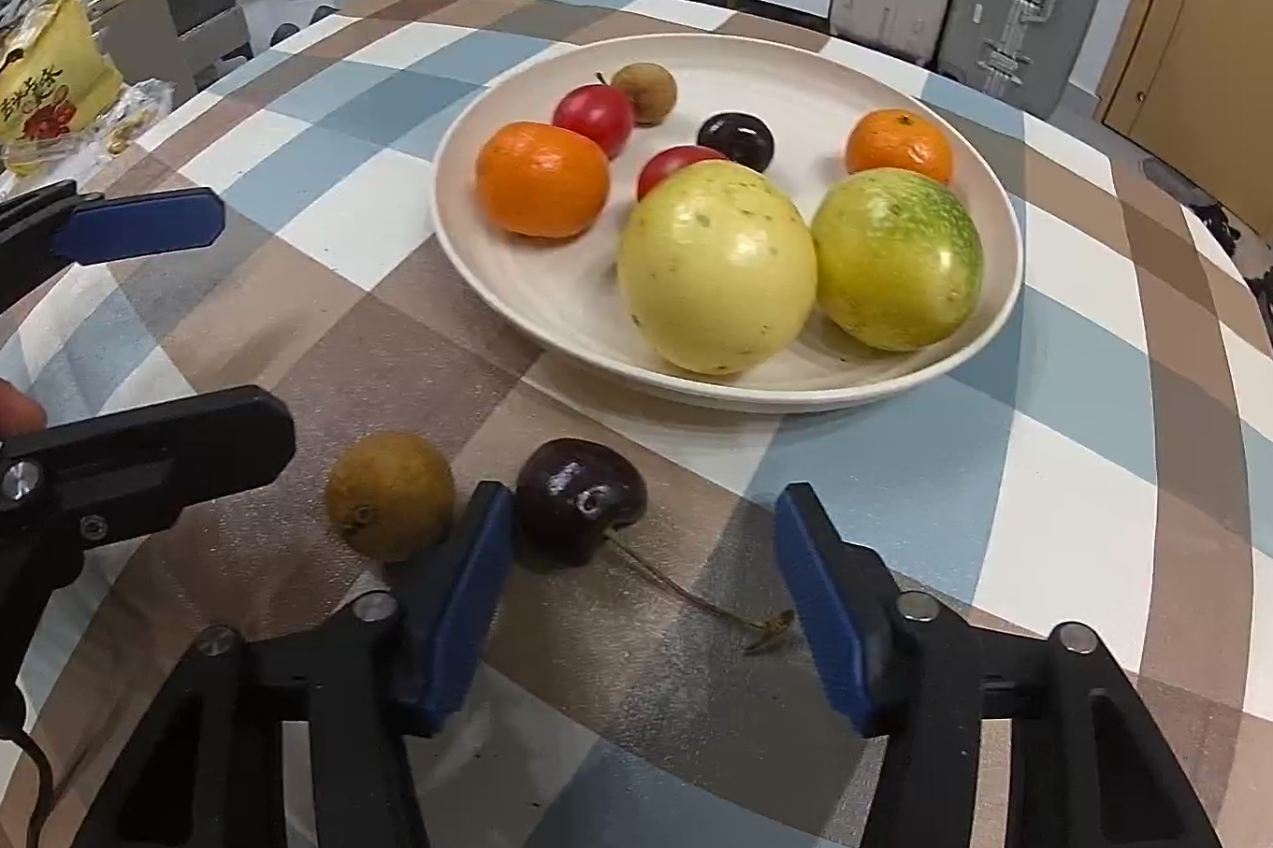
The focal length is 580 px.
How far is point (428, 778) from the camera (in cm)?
9.6
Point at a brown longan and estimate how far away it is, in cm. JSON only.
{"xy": [389, 495], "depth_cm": 11.0}
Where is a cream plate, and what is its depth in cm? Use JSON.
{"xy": [543, 290], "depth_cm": 17.7}
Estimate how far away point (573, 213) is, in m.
0.178
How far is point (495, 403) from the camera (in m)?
0.156
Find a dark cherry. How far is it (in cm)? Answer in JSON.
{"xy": [579, 500], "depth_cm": 11.9}
